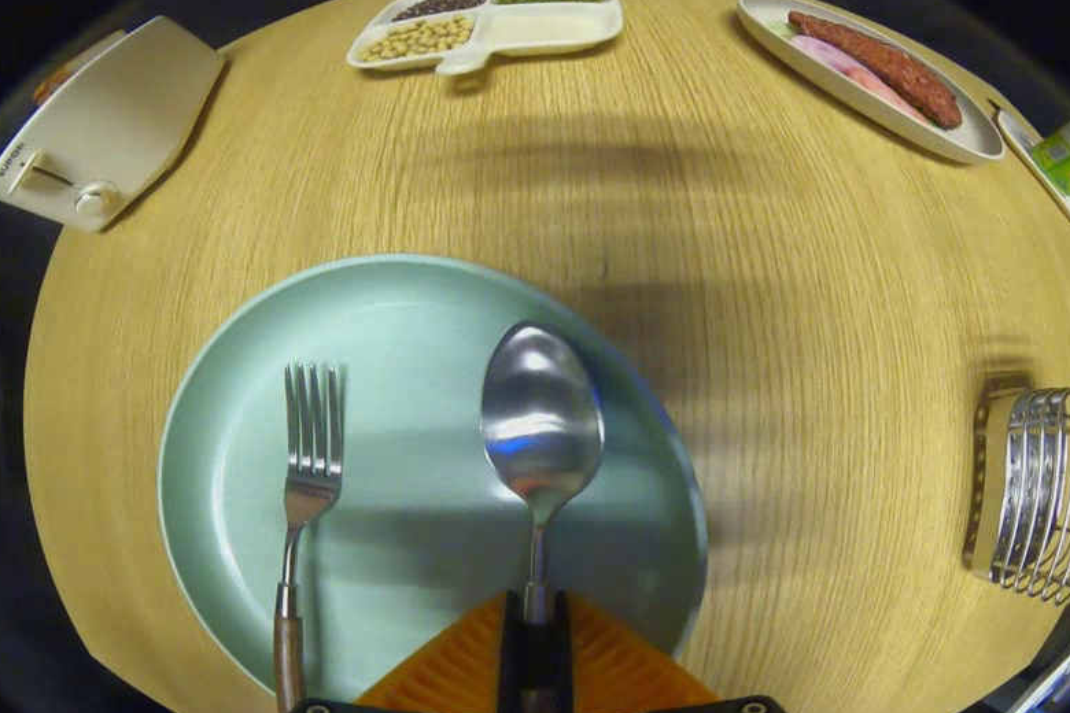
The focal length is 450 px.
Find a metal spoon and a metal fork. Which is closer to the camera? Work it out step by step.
Metal spoon: pixel (537, 398), depth ≈ 13.2 cm
Metal fork: pixel (312, 418), depth ≈ 15.3 cm
Comparison: 13.2 < 15.3
Closer: metal spoon
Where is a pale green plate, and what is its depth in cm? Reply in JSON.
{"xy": [414, 549], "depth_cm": 15.3}
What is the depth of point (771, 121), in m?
0.15
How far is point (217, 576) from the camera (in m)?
0.15
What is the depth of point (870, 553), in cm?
14.4
